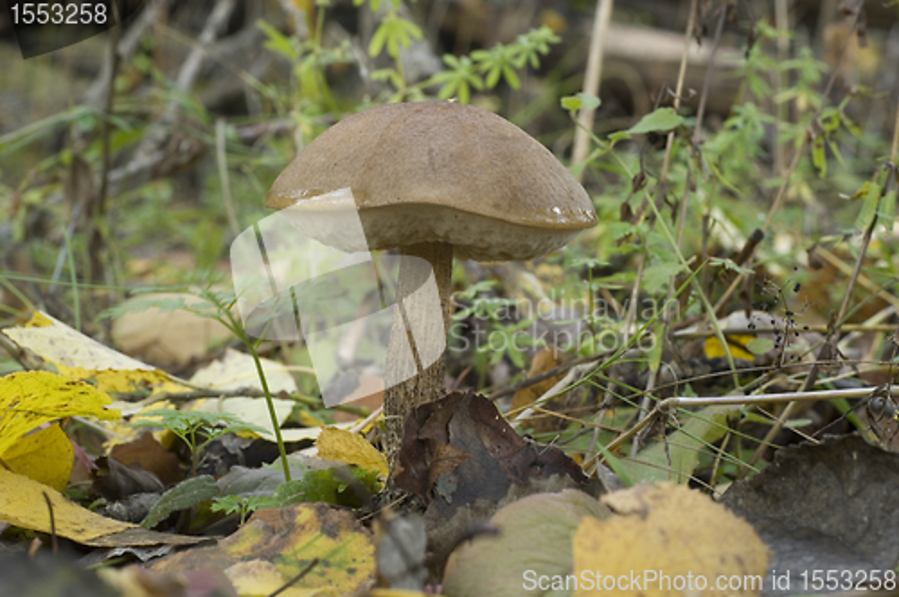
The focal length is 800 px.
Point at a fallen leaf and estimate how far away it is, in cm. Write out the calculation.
Position in the image: (480, 450)
Edges: (401, 448), (579, 468)
Span in the image = sqrt((579 - 401)^2 + (468 - 448)^2) = 179 px
Physical span: about 5.9 cm
Distance = focal length * physical span / span in the image = 800 * 5.9 / 179 = 26.4 cm
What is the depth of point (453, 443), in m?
0.263
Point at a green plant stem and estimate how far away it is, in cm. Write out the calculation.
Position in the image: (265, 387)
Edges: (229, 310), (290, 479)
Span in the image = sqrt((290 - 229)^2 + (479 - 310)^2) = 180 px
Physical span: about 5.3 cm
Distance = focal length * physical span / span in the image = 800 * 5.3 / 180 = 23.6 cm
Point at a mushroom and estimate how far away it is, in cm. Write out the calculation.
Position in the image: (432, 211)
Edges: (389, 459), (471, 106)
Span in the image = sqrt((471 - 389)^2 + (459 - 106)^2) = 362 px
Physical span: about 12.1 cm
Distance = focal length * physical span / span in the image = 800 * 12.1 / 362 = 26.7 cm
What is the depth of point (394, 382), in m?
0.311
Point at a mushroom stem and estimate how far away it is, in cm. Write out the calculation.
Position in the image: (425, 333)
Edges: (391, 470), (432, 243)
Span in the image = sqrt((432 - 391)^2 + (470 - 243)^2) = 231 px
Physical span: about 8.9 cm
Distance = focal length * physical span / span in the image = 800 * 8.9 / 231 = 30.8 cm
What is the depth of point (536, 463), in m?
0.264
